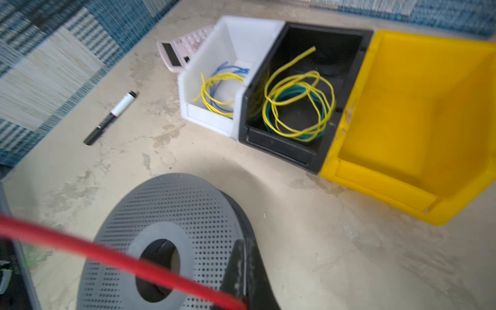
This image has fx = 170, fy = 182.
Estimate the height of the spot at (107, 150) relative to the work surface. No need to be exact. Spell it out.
zero centimetres
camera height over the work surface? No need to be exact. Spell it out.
twenty-five centimetres
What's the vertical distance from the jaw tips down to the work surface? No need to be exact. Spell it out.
fifteen centimetres
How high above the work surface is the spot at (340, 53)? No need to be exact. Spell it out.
six centimetres
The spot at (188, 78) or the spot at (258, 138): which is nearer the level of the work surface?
the spot at (258, 138)
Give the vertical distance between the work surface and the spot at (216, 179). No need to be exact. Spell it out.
zero centimetres
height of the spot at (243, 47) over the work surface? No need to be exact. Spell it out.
four centimetres
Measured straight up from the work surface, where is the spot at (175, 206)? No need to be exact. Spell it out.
seven centimetres
